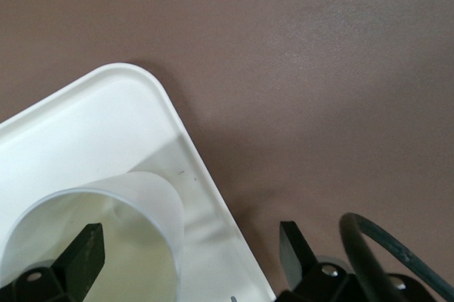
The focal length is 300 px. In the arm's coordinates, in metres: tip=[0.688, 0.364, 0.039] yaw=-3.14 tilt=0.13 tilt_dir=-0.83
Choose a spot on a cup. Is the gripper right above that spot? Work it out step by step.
Cup: pixel (116, 224)
Going straight down, the gripper lands at: (199, 205)
Offset right in the picture ≈ -0.056 m
Offset up in the picture ≈ -0.013 m
Picture right, in the arm's axes = (cos(yaw), sin(yaw)) = (cos(-3.14), sin(-3.14)) = (-1.000, -0.002)
Picture up, in the arm's axes = (-sin(yaw), cos(yaw)) = (0.002, -1.000)
Move = offset right * picture right + offset up * picture up = -0.056 * (-1.000, -0.002) + (-0.013) * (0.002, -1.000) = (0.056, 0.013) m
Goal = tip + move = (0.688, 0.364) + (0.056, 0.013) = (0.744, 0.377) m
Distance to move = sqrt(0.056^2 + 0.013^2) = 0.057 m
Lined up (within 0.02 m)? 0.057 >= 0.02, so no
